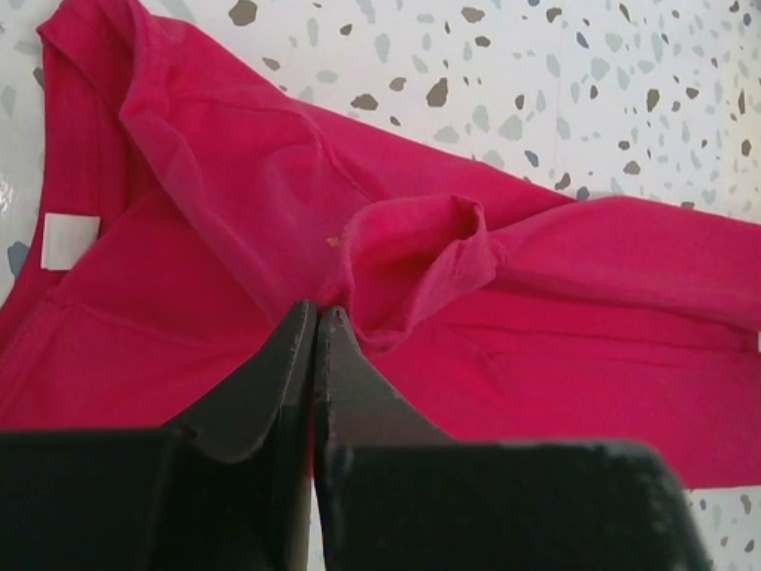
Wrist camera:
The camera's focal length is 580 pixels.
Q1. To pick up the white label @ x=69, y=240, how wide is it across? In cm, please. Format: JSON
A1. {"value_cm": 2}

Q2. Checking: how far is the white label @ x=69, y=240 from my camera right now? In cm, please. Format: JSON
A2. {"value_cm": 27}

